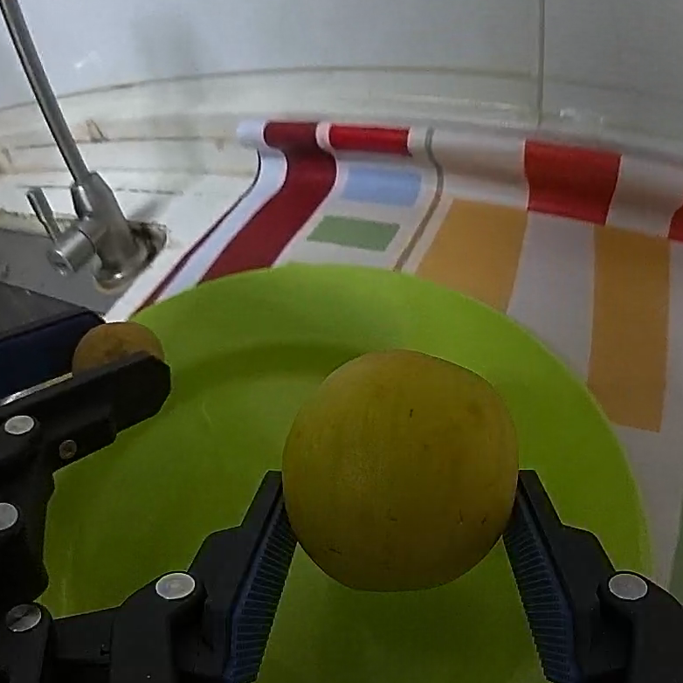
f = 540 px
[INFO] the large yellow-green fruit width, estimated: 0.044 meters
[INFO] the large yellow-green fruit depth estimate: 0.087 meters
